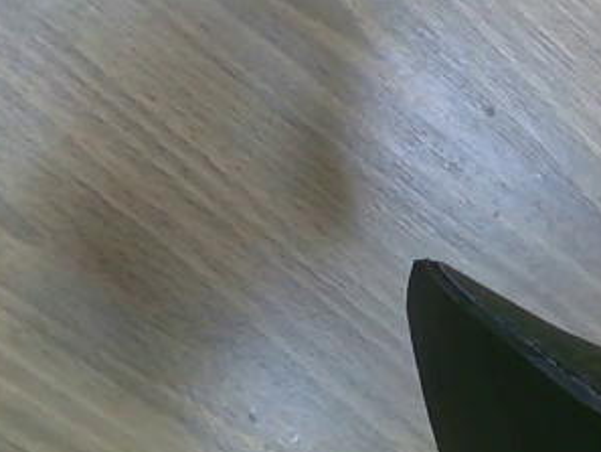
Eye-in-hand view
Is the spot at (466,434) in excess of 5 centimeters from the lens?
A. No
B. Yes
B. Yes
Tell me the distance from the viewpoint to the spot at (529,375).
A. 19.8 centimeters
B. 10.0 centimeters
B. 10.0 centimeters
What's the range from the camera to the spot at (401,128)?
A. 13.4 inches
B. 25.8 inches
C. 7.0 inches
C. 7.0 inches
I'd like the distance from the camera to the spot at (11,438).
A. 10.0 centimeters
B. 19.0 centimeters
B. 19.0 centimeters
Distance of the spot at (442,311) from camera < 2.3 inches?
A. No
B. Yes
A. No
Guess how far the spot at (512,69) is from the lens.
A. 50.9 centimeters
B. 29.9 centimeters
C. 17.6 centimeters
C. 17.6 centimeters
